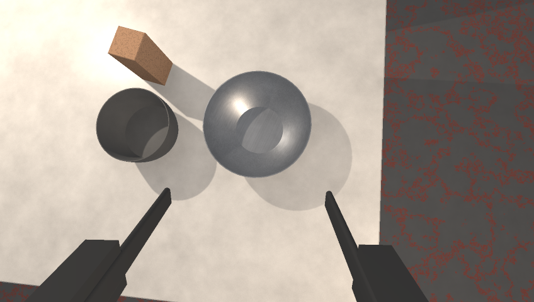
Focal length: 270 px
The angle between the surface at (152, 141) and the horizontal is 0 degrees.
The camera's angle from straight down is 8 degrees.
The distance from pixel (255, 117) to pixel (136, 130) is 7.2 in.
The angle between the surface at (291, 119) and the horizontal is 39 degrees.
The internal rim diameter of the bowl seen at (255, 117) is 5.6 in.
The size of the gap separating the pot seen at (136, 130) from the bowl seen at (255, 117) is 1.7 in.
